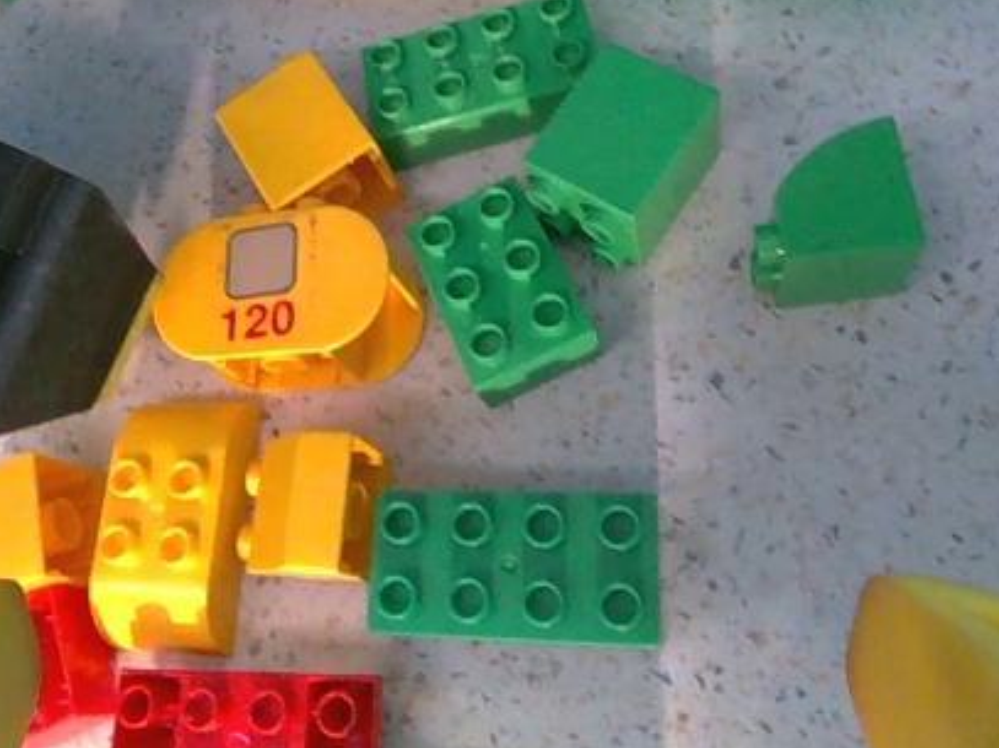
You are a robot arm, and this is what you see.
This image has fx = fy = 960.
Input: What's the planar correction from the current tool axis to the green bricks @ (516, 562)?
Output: 18 millimeters to the right, then 77 millimeters down.
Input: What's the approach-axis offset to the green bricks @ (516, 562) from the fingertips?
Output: 91 millimeters.
